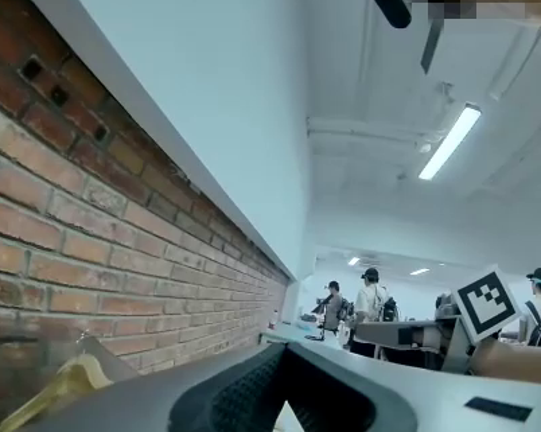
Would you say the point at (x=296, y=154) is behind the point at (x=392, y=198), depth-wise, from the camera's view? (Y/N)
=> N
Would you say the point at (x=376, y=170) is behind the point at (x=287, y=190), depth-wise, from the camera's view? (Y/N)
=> Y
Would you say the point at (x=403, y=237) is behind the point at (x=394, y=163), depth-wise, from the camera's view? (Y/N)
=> Y
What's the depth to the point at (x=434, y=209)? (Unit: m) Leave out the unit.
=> 2.84
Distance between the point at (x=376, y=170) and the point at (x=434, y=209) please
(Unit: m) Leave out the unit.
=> 1.32
